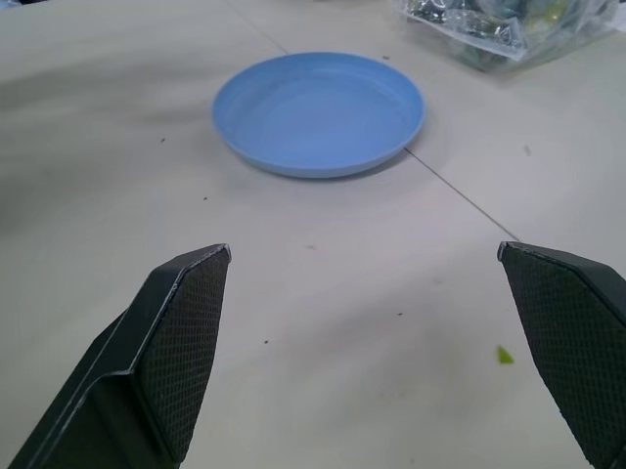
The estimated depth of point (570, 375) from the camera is 7.5 cm.
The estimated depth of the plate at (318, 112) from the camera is 38.8 cm.
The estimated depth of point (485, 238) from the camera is 28.0 cm.
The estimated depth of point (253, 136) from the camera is 35.9 cm.
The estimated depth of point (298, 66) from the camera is 41.9 cm.
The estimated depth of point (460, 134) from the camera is 36.8 cm.
